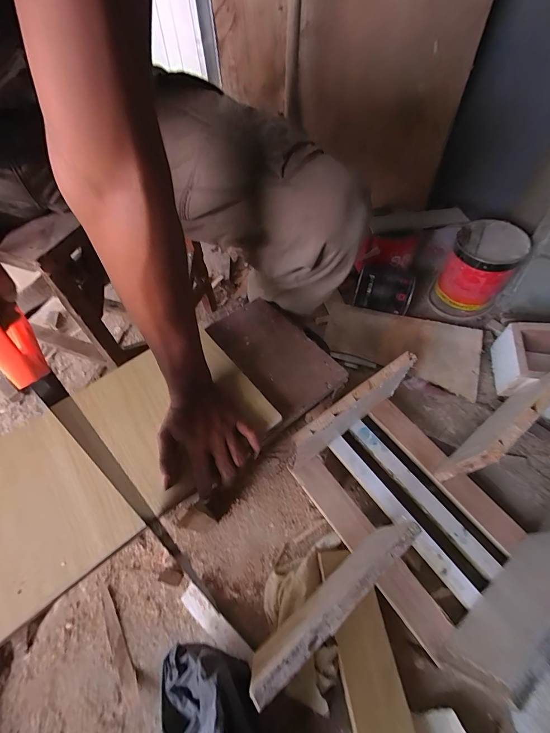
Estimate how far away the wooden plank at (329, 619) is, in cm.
35.8
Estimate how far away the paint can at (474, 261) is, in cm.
78.2
